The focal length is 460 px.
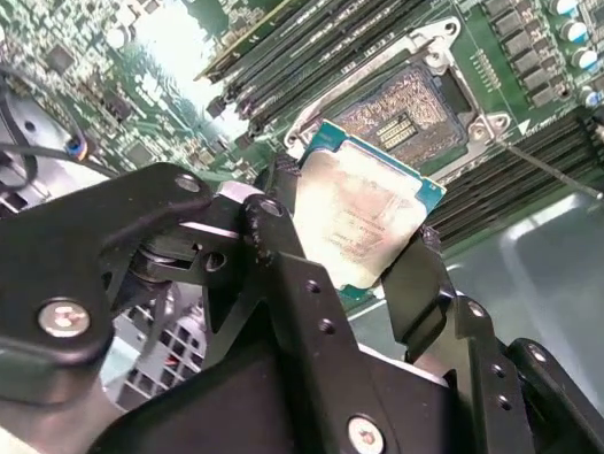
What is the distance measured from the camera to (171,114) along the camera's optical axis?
0.243 meters

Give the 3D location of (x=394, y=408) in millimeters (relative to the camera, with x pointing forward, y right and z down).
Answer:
(77, 16, 31)

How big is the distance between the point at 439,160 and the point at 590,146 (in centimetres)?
7.8

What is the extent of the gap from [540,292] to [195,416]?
0.703 ft

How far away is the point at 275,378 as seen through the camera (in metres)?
0.072

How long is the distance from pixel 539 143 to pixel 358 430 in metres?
0.224

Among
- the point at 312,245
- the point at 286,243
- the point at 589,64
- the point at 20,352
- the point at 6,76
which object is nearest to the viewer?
the point at 20,352

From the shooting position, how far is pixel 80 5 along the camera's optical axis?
217mm

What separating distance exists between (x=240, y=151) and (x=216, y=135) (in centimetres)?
1.5

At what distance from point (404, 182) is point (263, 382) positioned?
0.086 meters

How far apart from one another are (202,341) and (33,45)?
0.219 metres

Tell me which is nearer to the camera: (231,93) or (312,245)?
(312,245)

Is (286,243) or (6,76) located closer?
(286,243)

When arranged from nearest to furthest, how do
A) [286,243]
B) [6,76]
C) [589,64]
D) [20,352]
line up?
[20,352], [286,243], [589,64], [6,76]

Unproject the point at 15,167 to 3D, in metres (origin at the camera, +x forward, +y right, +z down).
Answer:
(0.284, -0.175, -0.036)

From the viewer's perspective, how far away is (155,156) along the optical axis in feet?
0.844

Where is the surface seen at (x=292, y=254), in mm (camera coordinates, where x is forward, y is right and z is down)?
(98, -2, 6)

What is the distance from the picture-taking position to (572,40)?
0.669 ft

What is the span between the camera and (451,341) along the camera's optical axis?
10.4 centimetres

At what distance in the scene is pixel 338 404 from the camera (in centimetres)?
6.3

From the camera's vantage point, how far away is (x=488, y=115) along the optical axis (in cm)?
23.2

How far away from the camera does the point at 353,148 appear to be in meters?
0.134

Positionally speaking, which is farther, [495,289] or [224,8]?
[495,289]
